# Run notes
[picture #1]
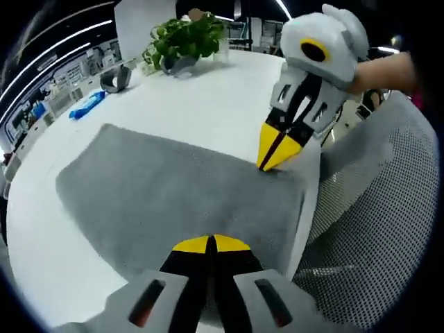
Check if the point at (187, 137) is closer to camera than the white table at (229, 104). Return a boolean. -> true
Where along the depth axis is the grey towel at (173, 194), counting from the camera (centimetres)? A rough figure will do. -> 16
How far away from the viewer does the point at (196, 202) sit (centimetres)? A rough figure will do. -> 15
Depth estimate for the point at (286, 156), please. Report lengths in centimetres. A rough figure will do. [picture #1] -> 14
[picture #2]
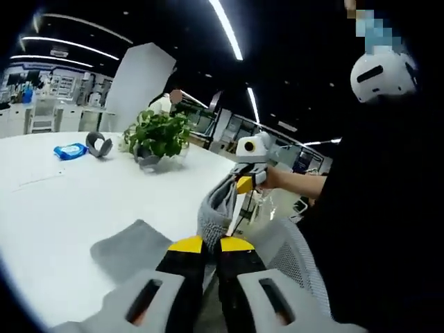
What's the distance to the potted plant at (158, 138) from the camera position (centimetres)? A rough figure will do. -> 70
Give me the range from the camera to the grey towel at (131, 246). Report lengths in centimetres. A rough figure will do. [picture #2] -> 25
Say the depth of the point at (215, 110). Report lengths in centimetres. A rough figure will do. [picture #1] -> 28
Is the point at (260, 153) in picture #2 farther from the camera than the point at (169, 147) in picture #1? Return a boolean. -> true
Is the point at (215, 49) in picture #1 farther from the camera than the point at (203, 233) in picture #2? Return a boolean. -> true
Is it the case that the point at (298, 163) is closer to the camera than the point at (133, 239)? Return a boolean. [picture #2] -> false
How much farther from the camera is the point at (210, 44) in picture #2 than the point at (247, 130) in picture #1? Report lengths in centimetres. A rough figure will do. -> 202
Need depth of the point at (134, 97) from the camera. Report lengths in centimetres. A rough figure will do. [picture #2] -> 269
